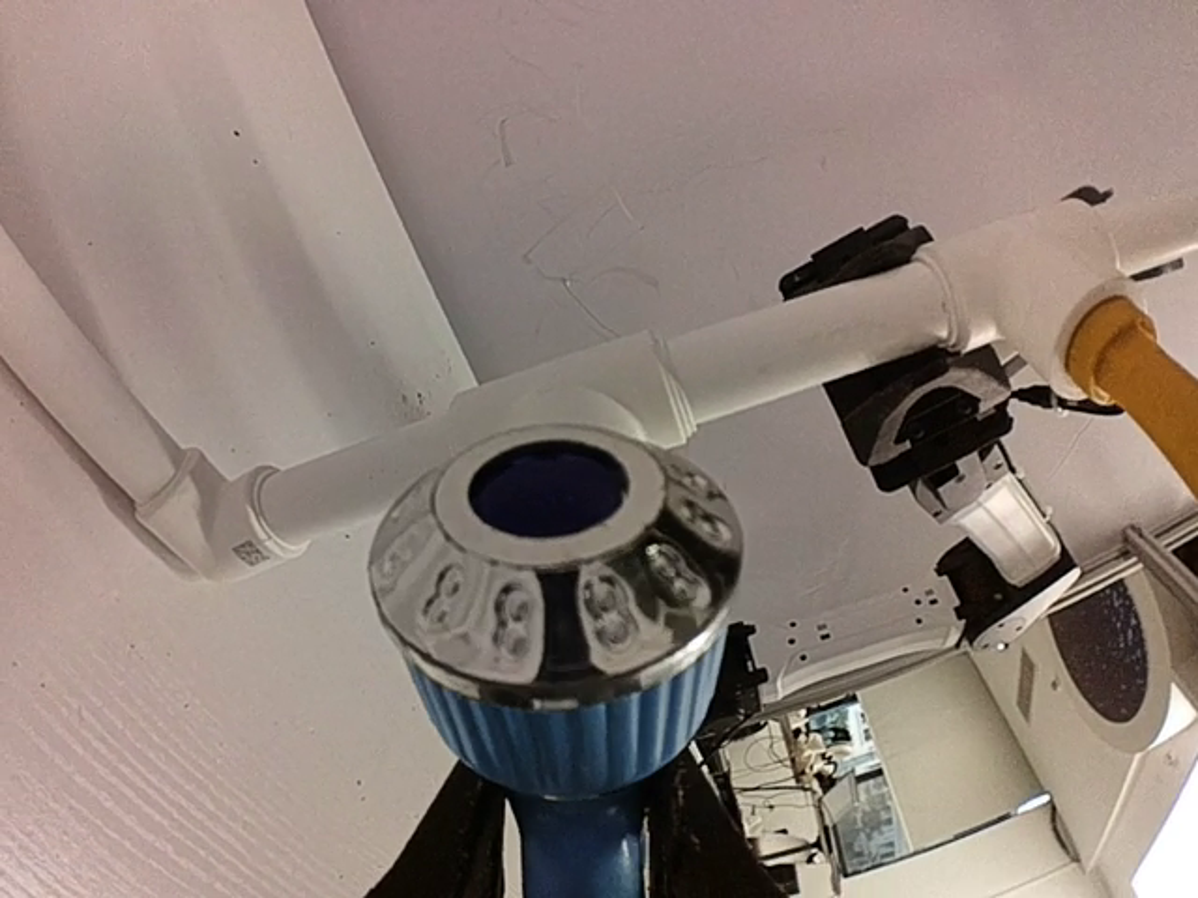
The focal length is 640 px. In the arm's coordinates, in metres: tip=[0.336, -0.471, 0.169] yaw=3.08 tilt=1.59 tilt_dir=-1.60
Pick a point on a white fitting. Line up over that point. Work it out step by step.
White fitting: at (742, 363)
Spot straight below the gripper: (81, 823)
Error right in the picture ≈ -0.018 m, after correcting for the viewing angle (in raw pixels, the point is right of the landing spot)
Error up in the picture ≈ 0.092 m
Picture right, in the arm's axes = (cos(yaw), sin(yaw)) = (cos(3.08), sin(3.08)) = (-0.998, 0.062)
Picture up, in the arm's axes = (-sin(yaw), cos(yaw)) = (-0.062, -0.998)
Move = error right × picture right + error up × picture up = -0.018 × (-0.998, 0.062) + 0.092 × (-0.062, -0.998) = (0.012, -0.093) m
New position = tip + move = (0.336, -0.471) + (0.012, -0.093) = (0.348, -0.564) m
Distance to move = √(0.012² + (-0.093)²) = 0.094 m
Lined up to begin with (within 0.02 m)? 0.094 ≥ 0.02, so no
